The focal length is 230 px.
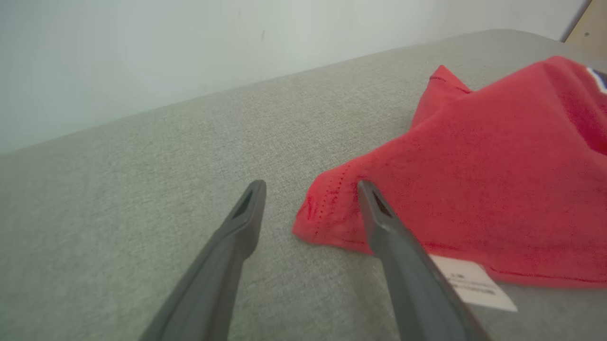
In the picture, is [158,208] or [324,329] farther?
[158,208]

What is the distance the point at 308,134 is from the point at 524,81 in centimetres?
12.3

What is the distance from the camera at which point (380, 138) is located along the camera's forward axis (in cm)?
16.7

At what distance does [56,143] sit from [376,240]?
0.236m

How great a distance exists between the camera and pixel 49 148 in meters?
0.163

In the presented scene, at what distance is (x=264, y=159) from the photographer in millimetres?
151

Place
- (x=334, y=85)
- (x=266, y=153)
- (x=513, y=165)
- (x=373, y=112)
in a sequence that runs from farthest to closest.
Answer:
(x=334, y=85) → (x=373, y=112) → (x=266, y=153) → (x=513, y=165)

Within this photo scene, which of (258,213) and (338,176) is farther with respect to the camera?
(338,176)

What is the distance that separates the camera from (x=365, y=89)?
0.729 ft

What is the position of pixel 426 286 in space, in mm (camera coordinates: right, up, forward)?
(34, -29, 61)

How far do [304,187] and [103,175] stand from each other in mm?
125

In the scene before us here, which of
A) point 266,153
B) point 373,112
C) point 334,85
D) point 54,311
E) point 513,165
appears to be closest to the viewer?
point 54,311

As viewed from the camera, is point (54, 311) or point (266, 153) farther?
point (266, 153)

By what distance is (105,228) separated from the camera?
114 millimetres

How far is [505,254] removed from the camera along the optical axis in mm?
104

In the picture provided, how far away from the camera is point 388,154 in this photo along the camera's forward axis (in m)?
0.113

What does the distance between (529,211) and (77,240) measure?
22.1 cm

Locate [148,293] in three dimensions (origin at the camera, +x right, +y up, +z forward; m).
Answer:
(-0.065, -0.048, 0.095)

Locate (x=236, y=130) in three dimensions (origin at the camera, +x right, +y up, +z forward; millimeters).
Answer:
(-49, 39, 173)

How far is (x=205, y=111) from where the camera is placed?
0.636ft

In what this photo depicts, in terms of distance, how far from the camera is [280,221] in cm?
11.9

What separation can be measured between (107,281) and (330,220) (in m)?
0.103

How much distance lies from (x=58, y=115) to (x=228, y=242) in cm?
32.5
